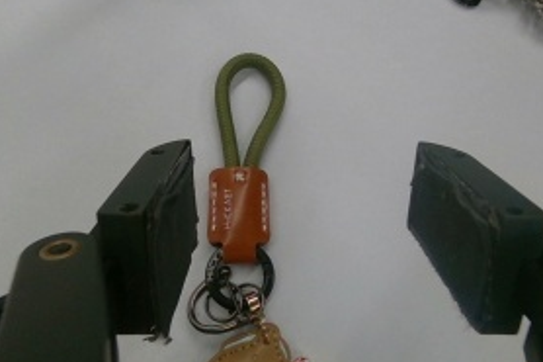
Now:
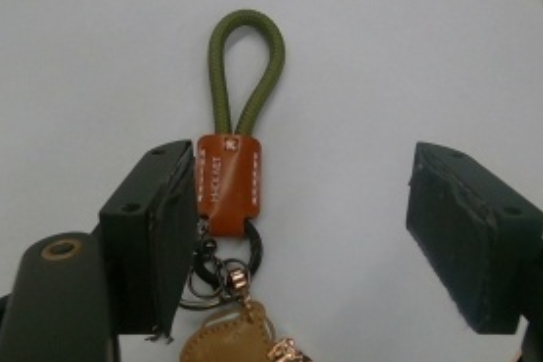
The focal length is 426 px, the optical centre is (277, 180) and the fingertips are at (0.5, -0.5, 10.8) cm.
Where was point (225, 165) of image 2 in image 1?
[236, 196]
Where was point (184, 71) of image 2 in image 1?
[194, 111]
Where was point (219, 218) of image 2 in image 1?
[232, 245]
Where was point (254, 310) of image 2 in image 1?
[270, 331]
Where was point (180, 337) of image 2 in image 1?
[200, 359]
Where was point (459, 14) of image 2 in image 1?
[445, 48]
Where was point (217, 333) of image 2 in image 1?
[235, 355]
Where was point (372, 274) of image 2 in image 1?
[382, 293]
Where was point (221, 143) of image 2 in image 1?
[231, 176]
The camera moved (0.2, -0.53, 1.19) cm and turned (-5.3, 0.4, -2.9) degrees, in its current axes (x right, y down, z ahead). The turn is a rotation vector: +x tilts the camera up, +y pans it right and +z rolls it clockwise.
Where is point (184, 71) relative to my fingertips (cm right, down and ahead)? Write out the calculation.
In image 1: (194, 111)
Lens distortion: small
Corrected for the turn = (194, 111) rotated by (5.3, -0.4, 2.9) degrees = (194, 65)
Shift in x = 194 - 184 = 10 px
Pixels from centre = 194 - 277 = -83 px
Depth = (focal length * move right - pixels from centre * move ahead) / shift = (426 * 0.2 - (-83) * 1.19) / 10 = (85.2 - (-98.77)) / 10 = 183.97 / 10 = 18.4 cm
Right of the camera = (x - centre x) * depth / focal length = (184 - 277) * 18.4 / 426 = -4.0 cm
Down from the camera = (y - centre y) * depth / focal length = (71 - 180) * 18.4 / 426 = -4.7 cm
From the fingertips = (right, down, depth) - fingertips = (-4.0, -4.7, 18.4) - (0.5, -0.5, 10.8) = (-4.5, -4.2, 7.6) cm
Would closing now pinch that exact spot? no
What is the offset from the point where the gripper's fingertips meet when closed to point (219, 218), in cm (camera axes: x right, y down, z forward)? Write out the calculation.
In image 1: (232, 245)
Lens distortion: small
Corrected for the turn = (232, 245) rotated by (5.3, -0.4, 2.9) degrees = (227, 203)
Shift in y = 203 - 218 = -15 px
Pixels from centre = 203 - 180 = 23 px
Depth = (focal length * move down - pixels from centre * move ahead) / shift = (426 * (-0.53) - 23 * 1.19) / (-15) = (-225.78 - 27.37) / (-15) = -253.15 / (-15) = 16.9 cm
Right of the camera = (x - centre x) * depth / focal length = (219 - 277) * 16.9 / 426 = -2.3 cm
Down from the camera = (y - centre y) * depth / focal length = (218 - 180) * 16.9 / 426 = 1.5 cm
From the fingertips = (right, down, depth) - fingertips = (-2.3, 1.5, 16.9) - (0.5, -0.5, 10.8) = (-2.8, 2.0, 6.1) cm
Would closing now pinch that exact spot? no
